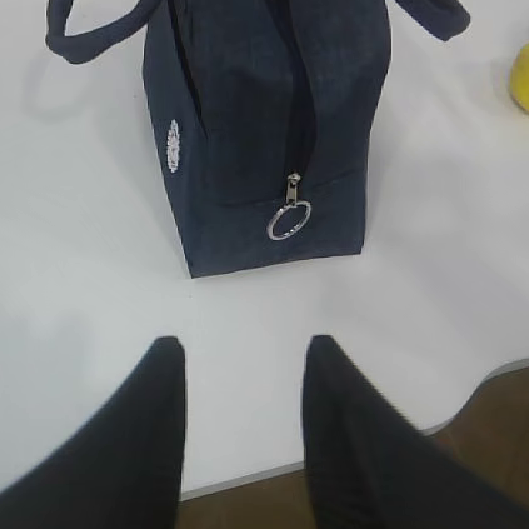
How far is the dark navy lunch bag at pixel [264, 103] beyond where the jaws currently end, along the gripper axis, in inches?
roughly 8.1 in

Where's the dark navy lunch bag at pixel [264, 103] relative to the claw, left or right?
right

